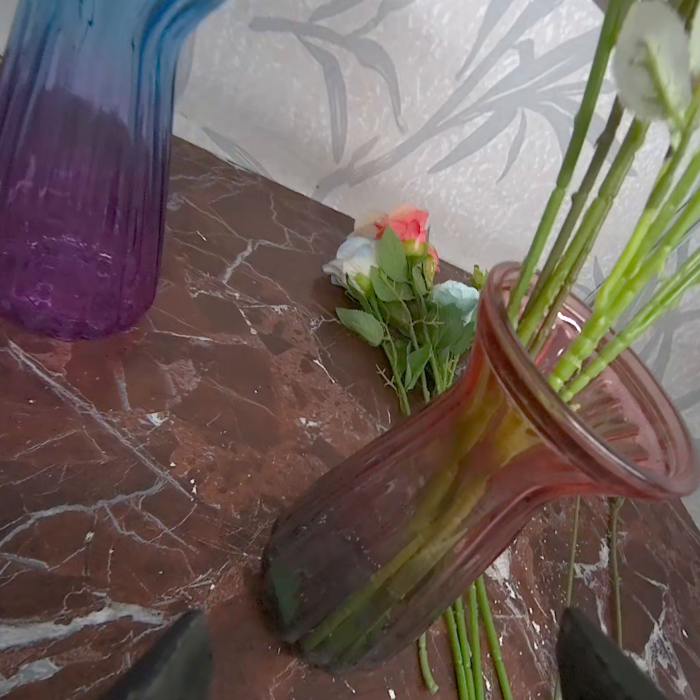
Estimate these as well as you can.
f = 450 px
Query: Would a rule saying the gripper must be to the right of the purple vase near (64, 217), in the camera's view, be satisfied?
Result: yes
Query: If the purple vase near (64, 217) were nudged slightly rightward in the image, would it get farther sideways from the red vase near (387, 540)?
Result: no
